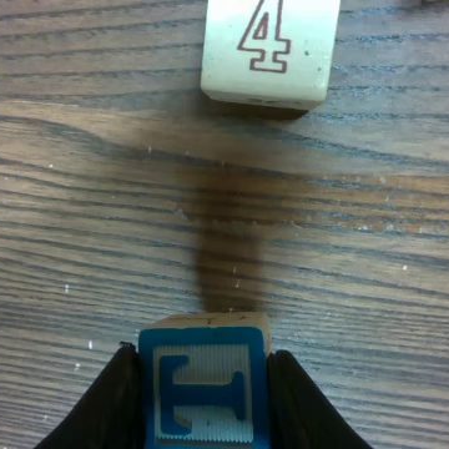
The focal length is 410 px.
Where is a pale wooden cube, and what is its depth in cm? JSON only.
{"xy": [270, 36], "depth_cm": 9.3}
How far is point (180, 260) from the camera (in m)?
0.139
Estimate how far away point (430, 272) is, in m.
0.131
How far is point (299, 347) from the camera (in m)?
0.141
